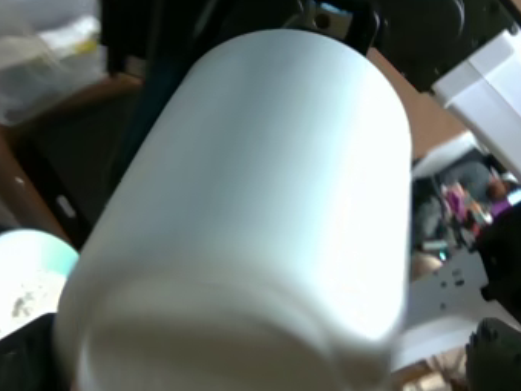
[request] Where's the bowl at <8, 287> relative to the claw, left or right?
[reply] Left
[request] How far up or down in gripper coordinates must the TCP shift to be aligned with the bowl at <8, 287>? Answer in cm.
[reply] 19.9 centimetres down
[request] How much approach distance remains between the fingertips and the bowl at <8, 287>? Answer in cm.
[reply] 25.2 centimetres
